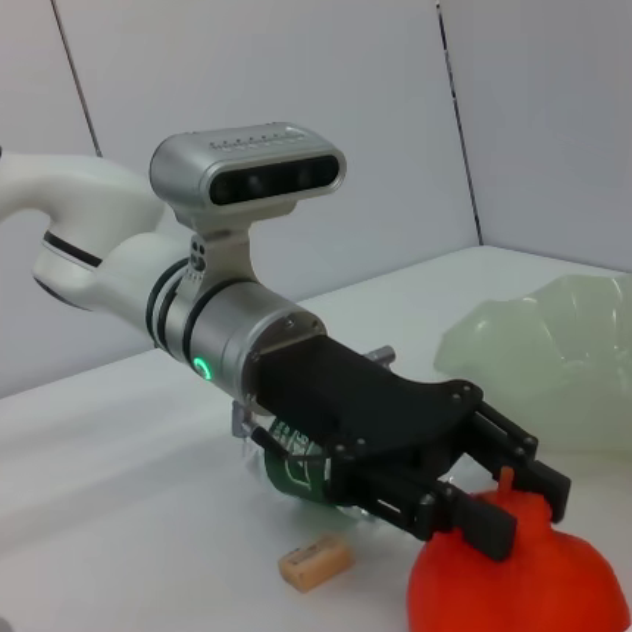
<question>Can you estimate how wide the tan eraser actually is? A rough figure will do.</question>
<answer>Around 2 cm</answer>
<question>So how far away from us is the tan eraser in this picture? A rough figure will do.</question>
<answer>Around 45 cm</answer>
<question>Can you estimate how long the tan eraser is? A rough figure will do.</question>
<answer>Around 4 cm</answer>
